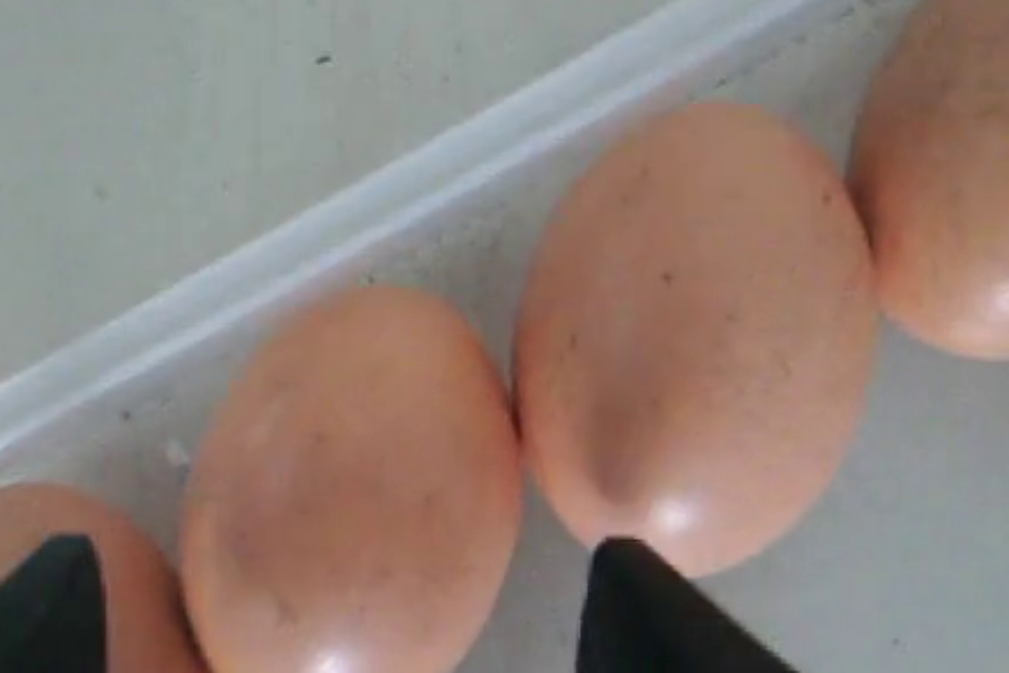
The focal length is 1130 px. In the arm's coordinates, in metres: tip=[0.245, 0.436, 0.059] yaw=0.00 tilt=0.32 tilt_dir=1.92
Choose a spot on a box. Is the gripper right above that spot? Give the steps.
Box: at (934, 591)
Going straight down, the gripper lands at: (357, 586)
Gap right in the picture: about 0.081 m
Gap up in the picture: about -0.008 m
Picture right, in the arm's axes = (cos(yaw), sin(yaw)) = (cos(0.00), sin(0.00)) = (1.000, 0.000)
Picture up, in the arm's axes = (-sin(yaw), cos(yaw)) = (0.000, 1.000)
Move = gap right * picture right + gap up * picture up = 0.081 * (1.000, 0.000) + (-0.008) * (0.000, 1.000) = (0.081, -0.008) m
New position = tip + move = (0.245, 0.436) + (0.081, -0.008) = (0.326, 0.428) m
Length of the move = sqrt(0.081^2 + (-0.008)^2) = 0.081 m
Lined up (within 0.02 m)? 0.081 >= 0.02, so no
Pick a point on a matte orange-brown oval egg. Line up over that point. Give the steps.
Matte orange-brown oval egg: at (973, 144)
Going straight down, the gripper lands at: (357, 586)
Gap right in the picture: about 0.066 m
Gap up in the picture: about 0.052 m
Picture right, in the arm's axes = (cos(yaw), sin(yaw)) = (cos(0.00), sin(0.00)) = (1.000, 0.000)
Picture up, in the arm's axes = (-sin(yaw), cos(yaw)) = (0.000, 1.000)
Move = gap right * picture right + gap up * picture up = 0.066 * (1.000, 0.000) + 0.052 * (0.000, 1.000) = (0.066, 0.052) m
New position = tip + move = (0.245, 0.436) + (0.066, 0.052) = (0.311, 0.488) m
Length of the move = sqrt(0.066^2 + 0.052^2) = 0.084 m
Lined up before moving (within 0.02 m)? 0.084 >= 0.02, so no
